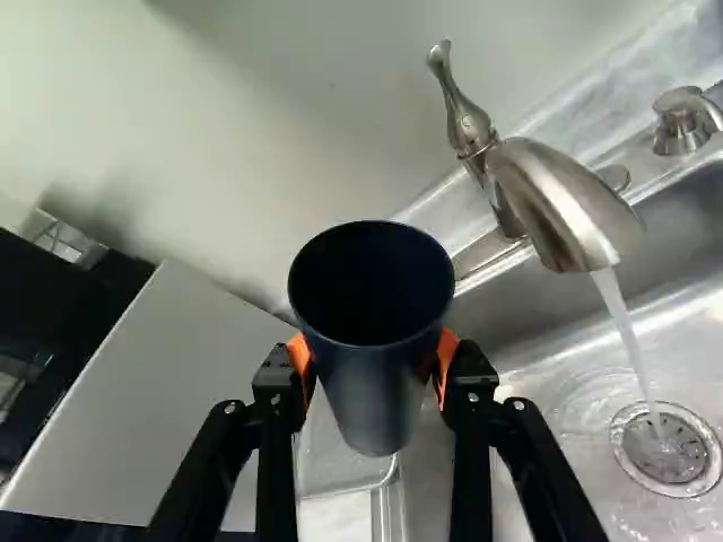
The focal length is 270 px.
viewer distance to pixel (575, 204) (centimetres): 14.7
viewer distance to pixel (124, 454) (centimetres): 30.2
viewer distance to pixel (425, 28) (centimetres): 31.9
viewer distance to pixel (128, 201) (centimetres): 45.4
